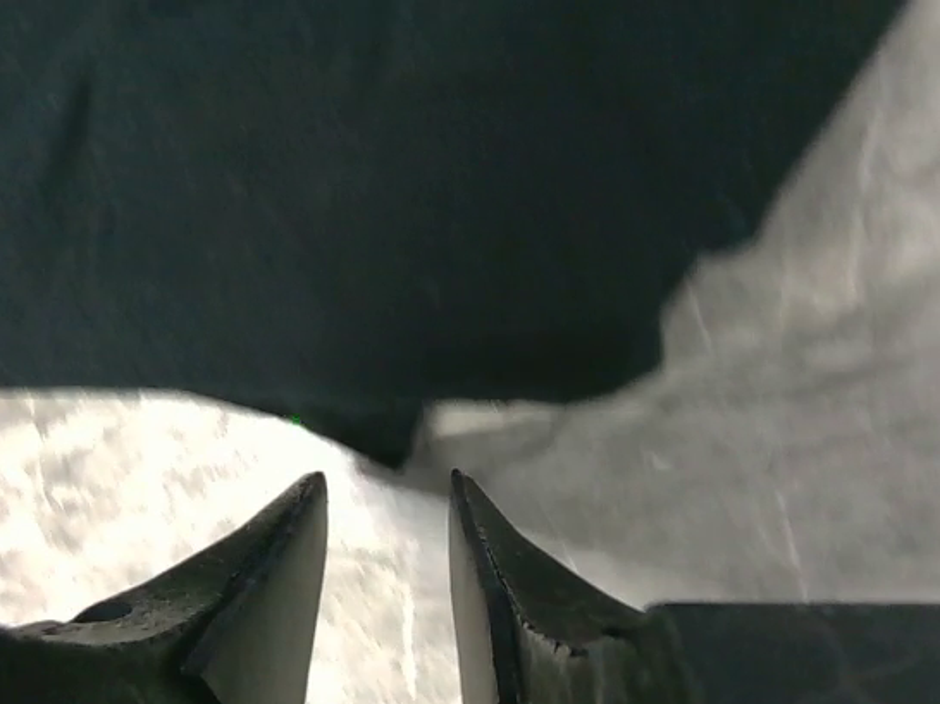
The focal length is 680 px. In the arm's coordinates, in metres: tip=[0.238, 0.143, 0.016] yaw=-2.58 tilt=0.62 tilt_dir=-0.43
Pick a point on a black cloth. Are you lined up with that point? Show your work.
Black cloth: at (336, 214)
Where the gripper would land, going straight down: (400, 477)
Gap right in the picture ≈ -0.013 m
Gap up in the picture ≈ 0.059 m
Picture right, in the arm's axes = (cos(yaw), sin(yaw)) = (cos(-2.58), sin(-2.58)) = (-0.846, -0.533)
Picture up, in the arm's axes = (-sin(yaw), cos(yaw)) = (0.533, -0.846)
Move = gap right * picture right + gap up * picture up = -0.013 * (-0.846, -0.533) + 0.059 * (0.533, -0.846) = (0.042, -0.043) m
Target = tip + move = (0.238, 0.143) + (0.042, -0.043) = (0.280, 0.100) m
Distance to move = sqrt(0.042^2 + (-0.043)^2) = 0.060 m
Lined up (within 0.02 m)? 0.060 >= 0.02, so no
